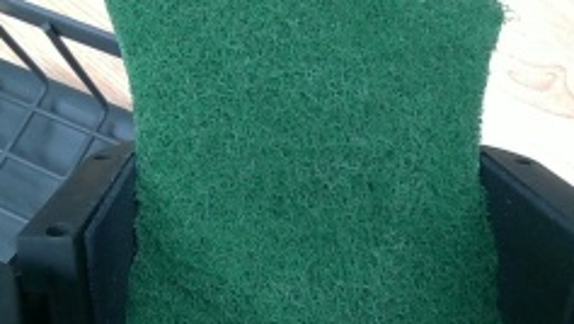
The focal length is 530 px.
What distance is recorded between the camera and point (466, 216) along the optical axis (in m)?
0.084

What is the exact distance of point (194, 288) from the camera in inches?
3.07

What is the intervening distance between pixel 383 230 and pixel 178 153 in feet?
0.110

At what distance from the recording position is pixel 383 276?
3.09 inches

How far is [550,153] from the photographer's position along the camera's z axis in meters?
0.237

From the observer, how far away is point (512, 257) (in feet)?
0.267

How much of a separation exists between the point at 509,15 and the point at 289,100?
0.217m

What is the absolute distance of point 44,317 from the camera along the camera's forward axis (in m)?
0.067

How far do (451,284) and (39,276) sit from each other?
5.9cm

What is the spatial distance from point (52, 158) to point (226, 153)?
148 millimetres

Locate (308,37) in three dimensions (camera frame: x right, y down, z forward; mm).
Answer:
(3, -20, 84)

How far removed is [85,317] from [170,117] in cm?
3.2

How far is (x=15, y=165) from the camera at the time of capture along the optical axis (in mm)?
204

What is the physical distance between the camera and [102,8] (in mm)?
267

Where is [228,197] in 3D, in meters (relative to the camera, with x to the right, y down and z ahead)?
(-0.009, 0.005, 0.080)

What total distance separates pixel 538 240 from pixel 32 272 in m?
0.069

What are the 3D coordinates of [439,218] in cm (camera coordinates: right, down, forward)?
(2.3, 0.9, 8.2)

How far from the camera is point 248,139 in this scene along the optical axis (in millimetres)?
81
